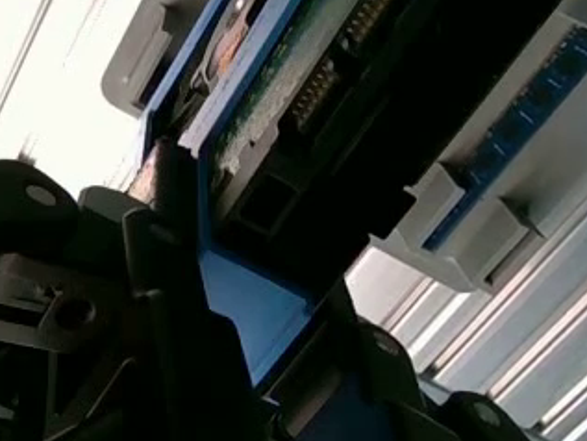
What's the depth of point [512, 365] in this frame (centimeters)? Approx. 40.8 centimeters
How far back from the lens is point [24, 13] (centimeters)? Approx. 29.3 centimeters
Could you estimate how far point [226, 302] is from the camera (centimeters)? Approx. 13.5 centimeters
